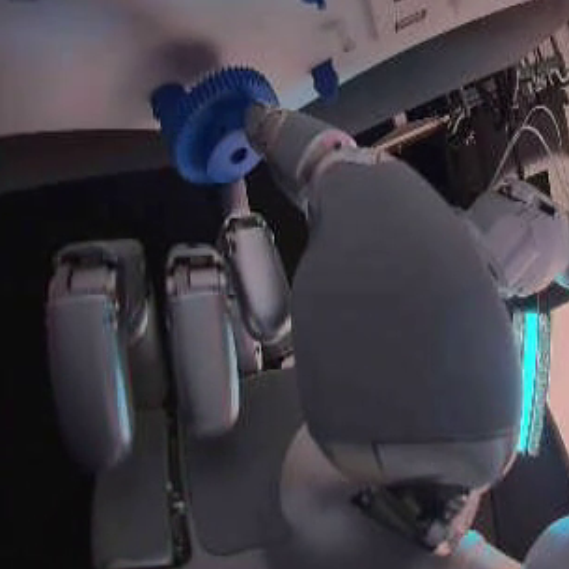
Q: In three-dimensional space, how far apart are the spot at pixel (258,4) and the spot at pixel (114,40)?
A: Around 6.7 centimetres.
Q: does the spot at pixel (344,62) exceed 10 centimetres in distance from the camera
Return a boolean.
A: True
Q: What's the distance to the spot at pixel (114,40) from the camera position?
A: Around 7.0 centimetres.
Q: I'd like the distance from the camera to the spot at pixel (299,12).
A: Around 9.9 centimetres.
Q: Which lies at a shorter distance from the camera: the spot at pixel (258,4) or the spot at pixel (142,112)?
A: The spot at pixel (258,4).
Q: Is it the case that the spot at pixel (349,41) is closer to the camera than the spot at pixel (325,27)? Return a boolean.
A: False
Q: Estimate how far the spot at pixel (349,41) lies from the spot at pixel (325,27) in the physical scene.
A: Around 3.4 centimetres.
